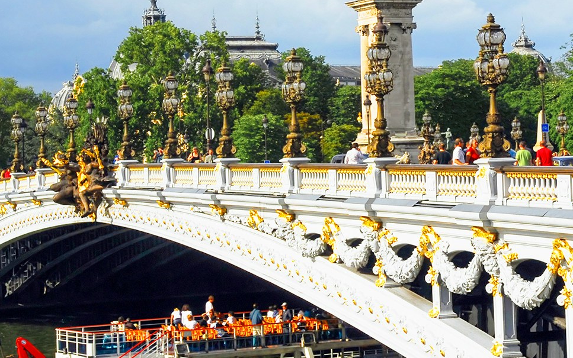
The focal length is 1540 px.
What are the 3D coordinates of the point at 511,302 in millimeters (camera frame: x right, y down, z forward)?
(2883, 1588, 19888)

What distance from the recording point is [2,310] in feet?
183

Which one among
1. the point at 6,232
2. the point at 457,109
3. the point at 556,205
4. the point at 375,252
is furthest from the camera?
the point at 457,109

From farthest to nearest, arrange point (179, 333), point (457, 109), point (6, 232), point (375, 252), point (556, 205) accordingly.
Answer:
1. point (457, 109)
2. point (6, 232)
3. point (179, 333)
4. point (375, 252)
5. point (556, 205)

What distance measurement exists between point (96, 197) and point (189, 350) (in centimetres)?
723

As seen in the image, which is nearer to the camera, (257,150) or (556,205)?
(556,205)

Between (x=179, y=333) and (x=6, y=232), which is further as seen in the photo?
(x=6, y=232)

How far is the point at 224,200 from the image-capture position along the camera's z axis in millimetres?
29505

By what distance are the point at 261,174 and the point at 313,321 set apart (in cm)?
714

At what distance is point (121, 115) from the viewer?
129 ft

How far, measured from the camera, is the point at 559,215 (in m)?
17.4

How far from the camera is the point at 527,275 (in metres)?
21.4

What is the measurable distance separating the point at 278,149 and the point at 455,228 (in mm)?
55369

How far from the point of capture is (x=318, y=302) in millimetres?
25958

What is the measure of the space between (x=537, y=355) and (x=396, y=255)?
2.68m

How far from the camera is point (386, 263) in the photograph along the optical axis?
22.8 metres

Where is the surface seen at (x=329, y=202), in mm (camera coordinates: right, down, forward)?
(670, 364, 24287)

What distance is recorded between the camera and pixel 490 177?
1931 centimetres

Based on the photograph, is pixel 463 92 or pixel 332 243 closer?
pixel 332 243

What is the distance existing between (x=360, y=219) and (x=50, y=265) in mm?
30229

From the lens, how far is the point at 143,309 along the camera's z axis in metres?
54.2

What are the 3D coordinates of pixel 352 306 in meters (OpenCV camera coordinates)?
(1.06, 2.03, 24.62)

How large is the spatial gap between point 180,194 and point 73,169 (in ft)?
29.3
